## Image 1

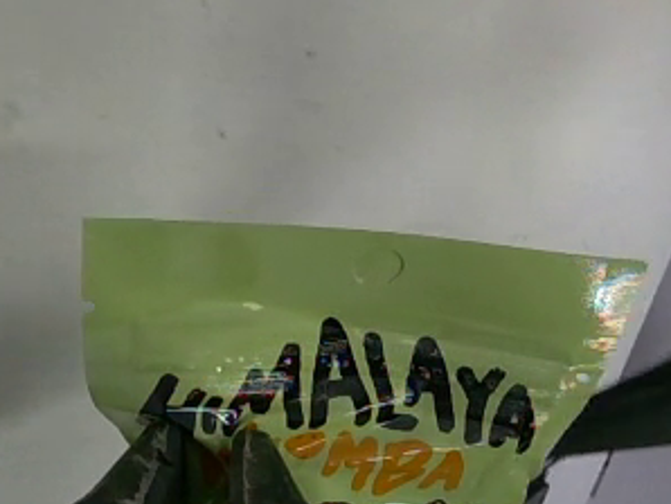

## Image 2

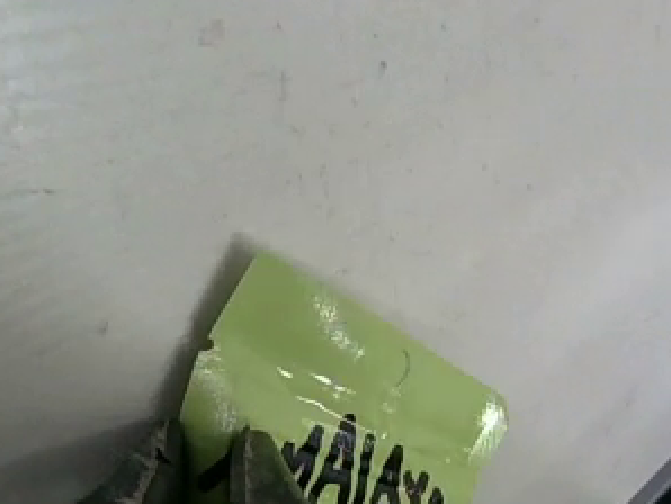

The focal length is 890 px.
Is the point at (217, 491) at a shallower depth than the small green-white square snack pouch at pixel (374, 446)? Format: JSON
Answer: {"answer": true}
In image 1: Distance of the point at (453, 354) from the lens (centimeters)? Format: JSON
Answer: {"answer_cm": 15.3}
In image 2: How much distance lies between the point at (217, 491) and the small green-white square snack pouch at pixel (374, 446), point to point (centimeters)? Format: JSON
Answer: {"answer_cm": 3.9}
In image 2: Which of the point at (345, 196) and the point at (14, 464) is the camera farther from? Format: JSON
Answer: {"answer": "point at (345, 196)"}
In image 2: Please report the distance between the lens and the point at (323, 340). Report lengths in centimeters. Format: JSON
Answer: {"answer_cm": 15.9}
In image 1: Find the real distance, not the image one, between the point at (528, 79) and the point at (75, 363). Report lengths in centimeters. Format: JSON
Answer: {"answer_cm": 23.6}
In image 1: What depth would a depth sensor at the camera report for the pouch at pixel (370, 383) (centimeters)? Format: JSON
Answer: {"answer_cm": 15.1}
